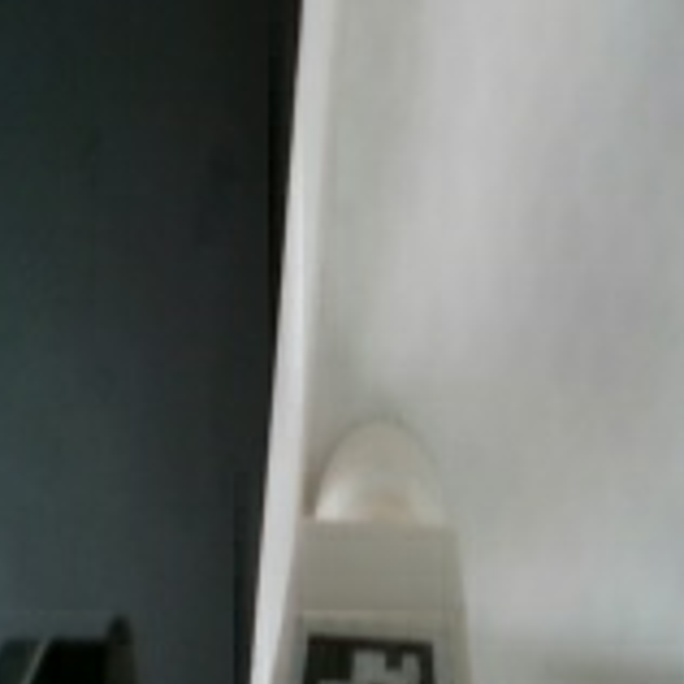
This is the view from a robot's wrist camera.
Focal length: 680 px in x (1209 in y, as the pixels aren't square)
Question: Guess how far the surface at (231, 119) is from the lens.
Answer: 16.6 cm

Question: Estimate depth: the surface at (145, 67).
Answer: 16.7 cm

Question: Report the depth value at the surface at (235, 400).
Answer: 17.2 cm

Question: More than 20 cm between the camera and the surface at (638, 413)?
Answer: no

